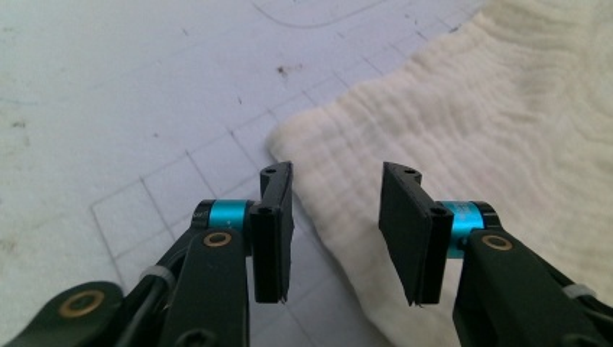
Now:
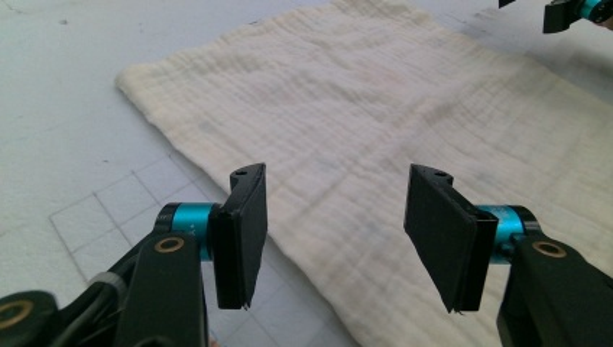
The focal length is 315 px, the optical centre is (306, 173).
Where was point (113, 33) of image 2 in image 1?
out of view
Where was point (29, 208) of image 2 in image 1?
[69, 193]
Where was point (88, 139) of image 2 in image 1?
[137, 104]
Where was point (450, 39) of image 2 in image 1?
out of view
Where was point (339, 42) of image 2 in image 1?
out of view
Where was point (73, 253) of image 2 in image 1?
[115, 259]
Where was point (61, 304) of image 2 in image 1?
hidden
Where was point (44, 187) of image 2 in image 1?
[85, 165]
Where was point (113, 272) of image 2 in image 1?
on the gripper
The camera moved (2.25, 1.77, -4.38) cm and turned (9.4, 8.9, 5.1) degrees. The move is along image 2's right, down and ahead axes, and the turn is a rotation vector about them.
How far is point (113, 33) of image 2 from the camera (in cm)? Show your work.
Match in image 1: out of view, so can't triangulate
Depth ≈ 24.1 cm
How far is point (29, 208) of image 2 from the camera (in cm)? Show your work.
Match in image 1: (69, 193)
Lens distortion: small
Without the rotation = (69, 193) rotated by (-9.4, -8.9, -5.1) degrees = (-23, 281)
Disparity in y = 281 - 208 = 73 px
Pixels from centre = 281 - 173 = 108 px
Depth = (focal length × move down - pixels from centre × move ahead) / disparity = (315 × 1.77 - 108 × (-4.38)) / 73 = (557.55 - (-473.04)) / 73 = 1030.59 / 73 = 14.1 cm
